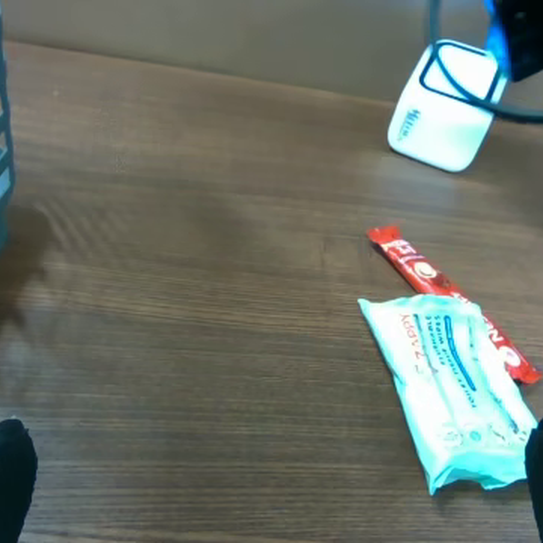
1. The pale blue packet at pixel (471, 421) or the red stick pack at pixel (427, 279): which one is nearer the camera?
Closer: the pale blue packet
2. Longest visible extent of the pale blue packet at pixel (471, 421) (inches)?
Best guess, 4.5 inches.
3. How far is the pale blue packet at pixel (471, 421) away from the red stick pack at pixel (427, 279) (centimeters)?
My estimate is 12.1 centimeters.
